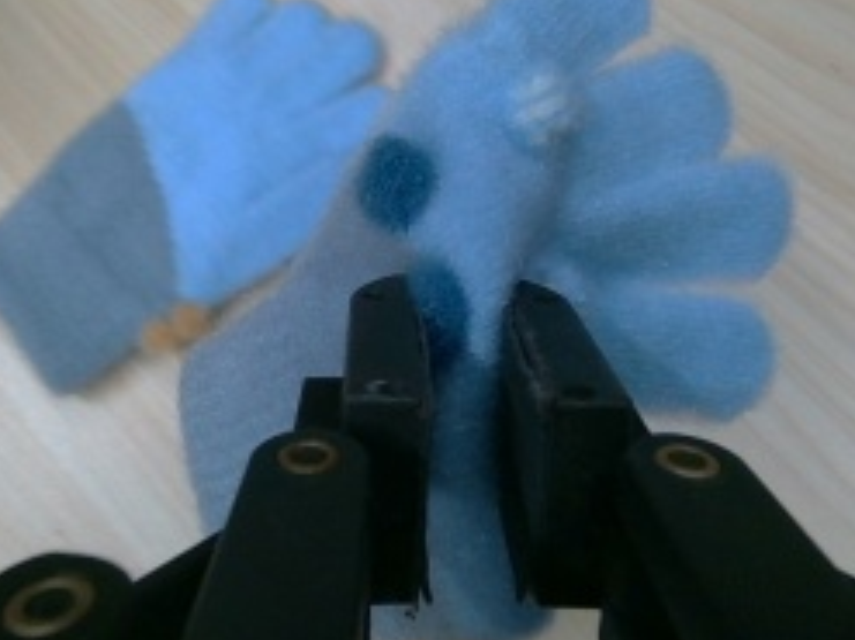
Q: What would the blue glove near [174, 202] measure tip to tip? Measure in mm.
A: Around 135 millimetres, longest side.
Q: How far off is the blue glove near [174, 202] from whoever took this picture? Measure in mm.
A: Estimated at 215 millimetres.
